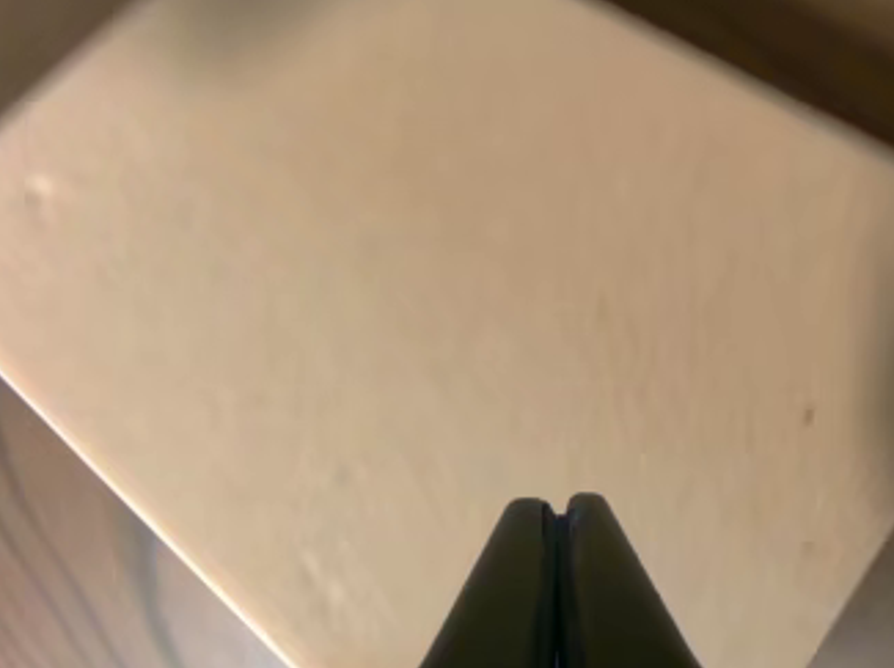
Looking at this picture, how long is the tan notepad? approx. 20.0 cm
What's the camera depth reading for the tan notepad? approx. 18.3 cm
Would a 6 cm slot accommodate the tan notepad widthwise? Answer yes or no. no
